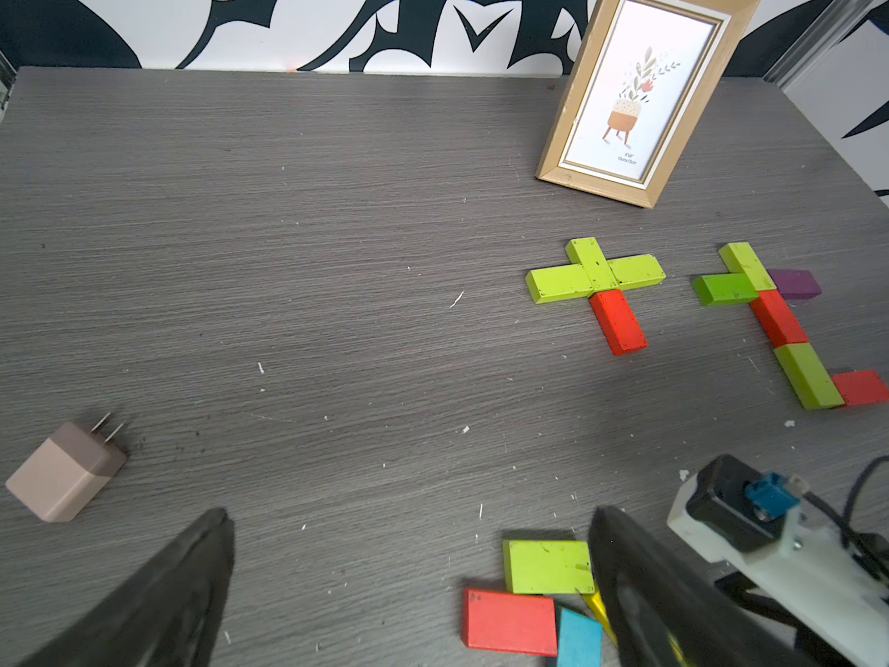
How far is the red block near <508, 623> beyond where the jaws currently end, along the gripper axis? 2.8 in ahead.
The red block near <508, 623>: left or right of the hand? Right, as far as I can tell.
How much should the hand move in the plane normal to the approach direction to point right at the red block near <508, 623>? It's 2.7 in to the right and 7.4 in down in the gripper's frame.
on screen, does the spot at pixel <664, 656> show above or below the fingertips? In the camera image, the spot at pixel <664, 656> is below the fingertips.
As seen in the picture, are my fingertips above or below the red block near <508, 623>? The fingertips appear above the red block near <508, 623> in the picture.
